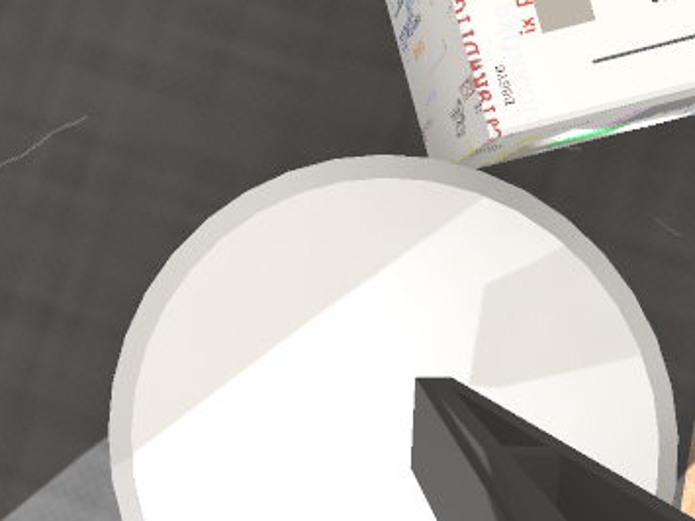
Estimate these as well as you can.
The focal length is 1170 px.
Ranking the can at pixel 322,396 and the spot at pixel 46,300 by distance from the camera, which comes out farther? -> I think the spot at pixel 46,300.
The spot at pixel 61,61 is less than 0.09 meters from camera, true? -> No.
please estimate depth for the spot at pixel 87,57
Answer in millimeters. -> About 210 millimeters.
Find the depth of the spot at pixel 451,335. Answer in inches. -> About 7 inches from the camera.
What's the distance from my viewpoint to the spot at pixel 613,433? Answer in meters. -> The spot at pixel 613,433 sits about 0.18 meters away.
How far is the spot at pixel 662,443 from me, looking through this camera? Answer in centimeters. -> It's about 18 centimeters away.
